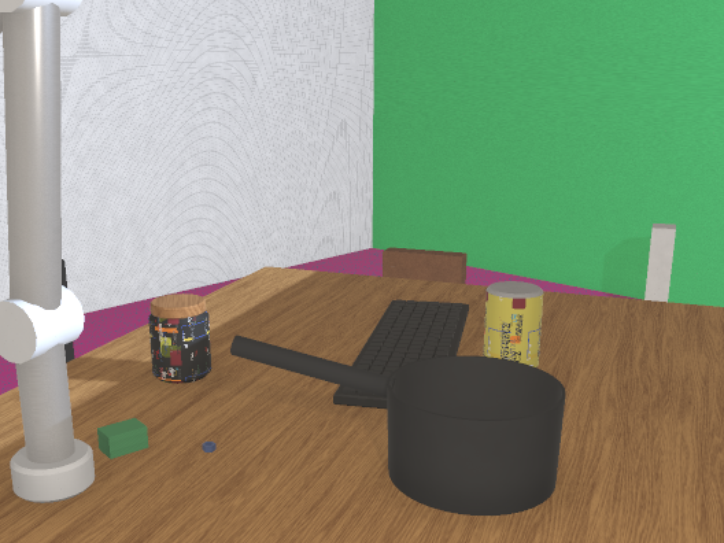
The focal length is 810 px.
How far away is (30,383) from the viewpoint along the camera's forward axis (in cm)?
72.8

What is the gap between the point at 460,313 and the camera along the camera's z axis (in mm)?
1307

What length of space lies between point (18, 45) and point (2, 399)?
51.2 cm

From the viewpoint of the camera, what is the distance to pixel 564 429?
920mm

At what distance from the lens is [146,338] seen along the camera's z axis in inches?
48.29

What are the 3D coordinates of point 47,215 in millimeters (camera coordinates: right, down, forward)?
(-275, -48, 695)

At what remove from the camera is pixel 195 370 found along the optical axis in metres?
1.043

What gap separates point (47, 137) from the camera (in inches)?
26.64

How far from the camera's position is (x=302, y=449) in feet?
2.833

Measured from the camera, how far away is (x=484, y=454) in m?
0.721

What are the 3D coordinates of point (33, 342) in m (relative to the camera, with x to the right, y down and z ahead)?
(-0.292, 0.063, 0.702)

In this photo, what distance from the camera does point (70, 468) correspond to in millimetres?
746

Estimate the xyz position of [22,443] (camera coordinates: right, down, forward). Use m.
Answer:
(-0.375, 0.190, 0.867)
